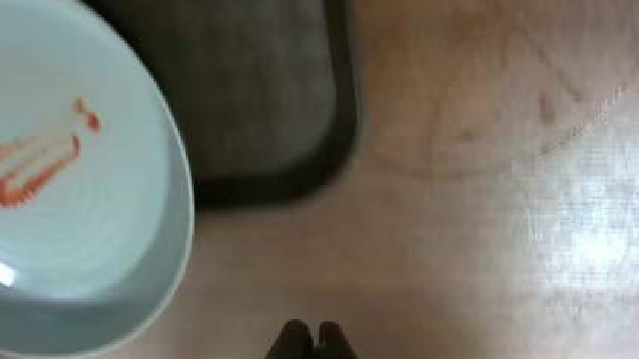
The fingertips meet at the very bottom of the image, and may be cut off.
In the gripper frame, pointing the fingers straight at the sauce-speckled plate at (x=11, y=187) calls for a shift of 0.15 meters to the left and 0.04 meters down.
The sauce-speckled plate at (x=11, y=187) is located 0.22 meters from the end effector's fingertips.
